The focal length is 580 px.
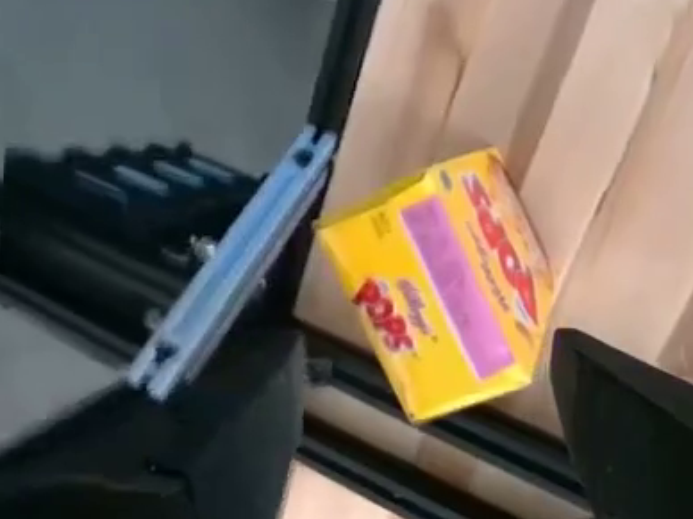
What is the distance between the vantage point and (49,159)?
0.400m

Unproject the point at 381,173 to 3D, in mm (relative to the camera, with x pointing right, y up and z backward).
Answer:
(18, 44, -300)

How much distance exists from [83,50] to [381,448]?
30.8 centimetres

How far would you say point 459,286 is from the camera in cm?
16.8

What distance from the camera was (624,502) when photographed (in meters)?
0.078

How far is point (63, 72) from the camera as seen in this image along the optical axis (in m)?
0.382

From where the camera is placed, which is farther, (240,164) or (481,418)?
(240,164)

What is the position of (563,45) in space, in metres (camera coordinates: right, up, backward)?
(0.097, 0.096, -0.253)

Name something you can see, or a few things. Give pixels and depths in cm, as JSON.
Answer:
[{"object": "yellow cereal box", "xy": [442, 282], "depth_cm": 16.8}]

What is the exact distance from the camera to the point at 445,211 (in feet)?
0.553

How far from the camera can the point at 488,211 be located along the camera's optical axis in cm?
21.0

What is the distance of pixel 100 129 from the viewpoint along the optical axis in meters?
0.380

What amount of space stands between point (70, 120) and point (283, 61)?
0.164m

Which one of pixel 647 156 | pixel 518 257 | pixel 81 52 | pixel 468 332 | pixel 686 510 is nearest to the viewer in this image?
pixel 686 510

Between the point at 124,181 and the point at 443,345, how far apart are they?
0.283 m

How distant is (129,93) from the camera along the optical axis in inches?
14.37

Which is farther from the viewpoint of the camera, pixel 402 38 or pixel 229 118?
pixel 229 118

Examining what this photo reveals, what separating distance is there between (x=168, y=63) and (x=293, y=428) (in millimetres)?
305
